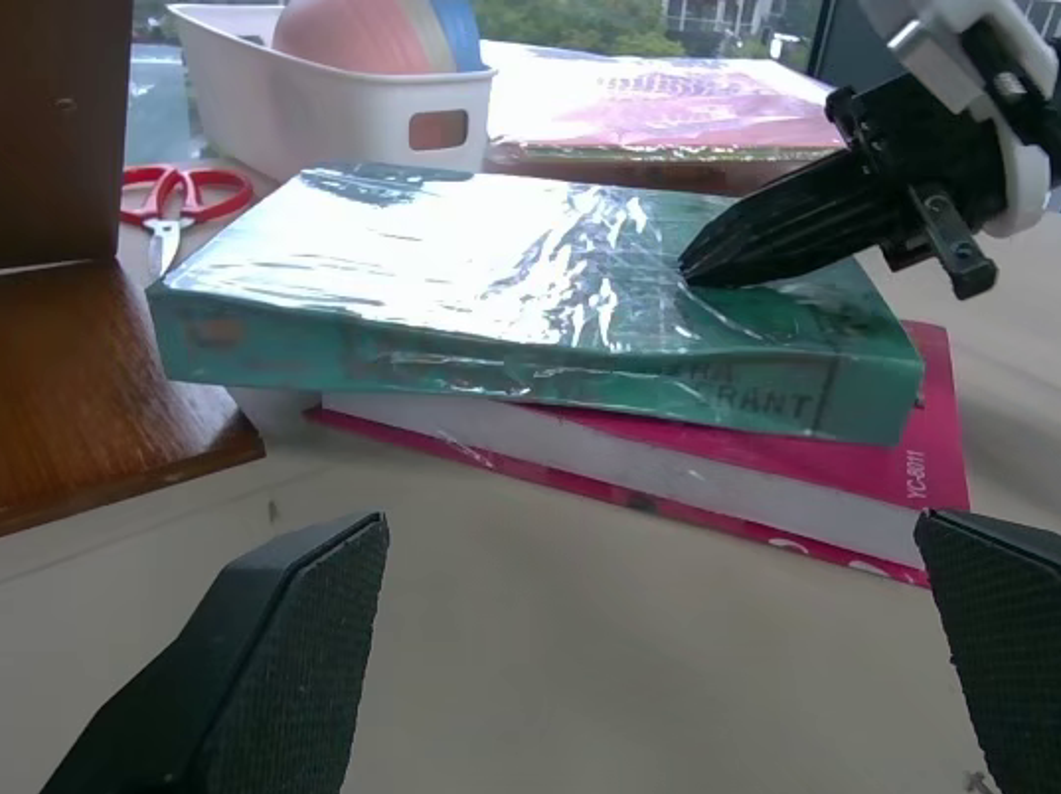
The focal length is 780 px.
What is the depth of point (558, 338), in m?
0.232
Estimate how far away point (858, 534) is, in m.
0.231
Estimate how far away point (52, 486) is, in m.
0.220
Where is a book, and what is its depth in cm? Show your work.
Location: (546, 277)
Edge pixels: (180, 265), (901, 329)
Size in pixels = √((901 − 180)² + (329 − 265)²) = 724 px
True size ≈ 22.7 cm
Distance from the camera = focal length × true size ÷ size in pixels = 780 × 22.7 ÷ 724 = 24.5 cm
